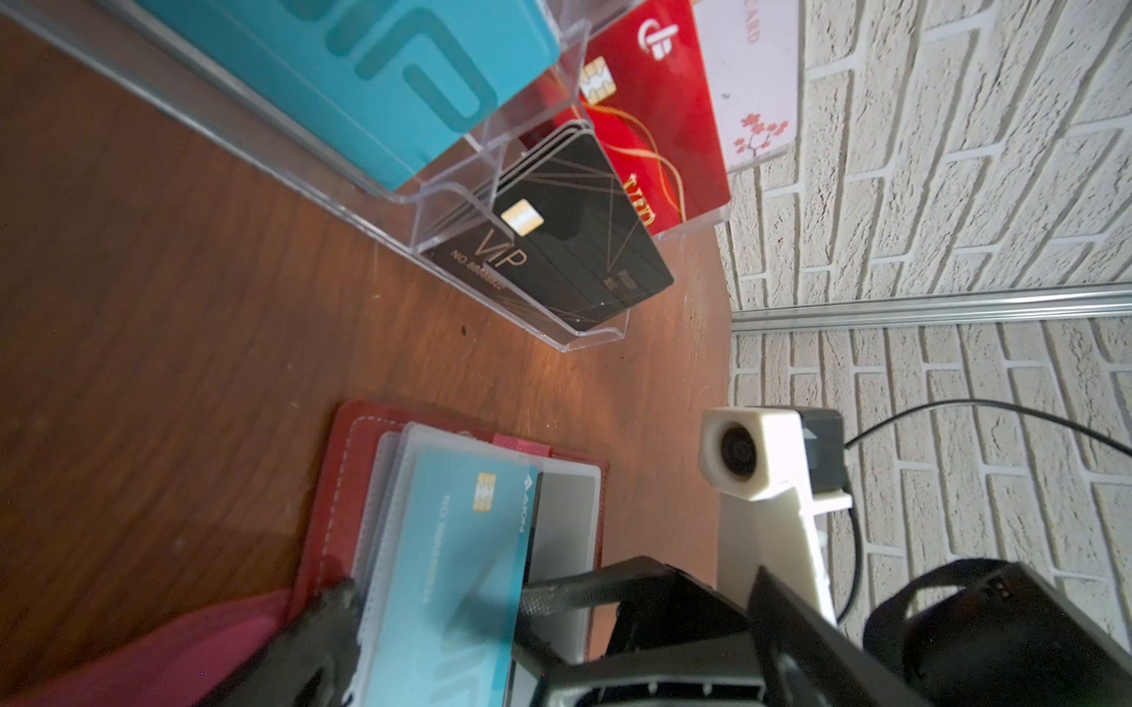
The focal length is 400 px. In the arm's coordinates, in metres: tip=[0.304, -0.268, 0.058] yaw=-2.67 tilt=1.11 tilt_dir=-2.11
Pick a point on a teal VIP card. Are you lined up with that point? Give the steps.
Teal VIP card: pixel (387, 75)
Spot straight below the gripper: (437, 562)
Gap right in the image ≈ -0.031 m
Gap up in the image ≈ 0.106 m
Image right, in the arm's axes = (cos(yaw), sin(yaw)) = (cos(-2.67), sin(-2.67)) = (-0.891, -0.454)
Image up, in the arm's axes = (-sin(yaw), cos(yaw)) = (0.454, -0.891)
Move = gap right · image right + gap up · image up = -0.031 · (-0.891, -0.454) + 0.106 · (0.454, -0.891) = (0.076, -0.080) m
Goal = tip + move = (0.304, -0.268) + (0.076, -0.080) = (0.380, -0.348) m
Length of the move = √(0.076² + (-0.080)²) = 0.110 m
Lined up (within 0.02 m)? 0.110 ≥ 0.02, so no
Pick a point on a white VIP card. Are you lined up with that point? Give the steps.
White VIP card: pixel (749, 30)
Spot straight below the gripper: (437, 562)
Gap right in the image ≈ 0.051 m
Gap up in the image ≈ 0.149 m
Image right, in the arm's axes = (cos(yaw), sin(yaw)) = (cos(-2.67), sin(-2.67)) = (-0.891, -0.454)
Image up, in the arm's axes = (-sin(yaw), cos(yaw)) = (0.454, -0.891)
Move = gap right · image right + gap up · image up = 0.051 · (-0.891, -0.454) + 0.149 · (0.454, -0.891) = (0.022, -0.156) m
Goal = tip + move = (0.304, -0.268) + (0.022, -0.156) = (0.326, -0.424) m
Length of the move = √(0.022² + (-0.156)²) = 0.158 m
Lined up (within 0.02 m)? 0.158 ≥ 0.02, so no
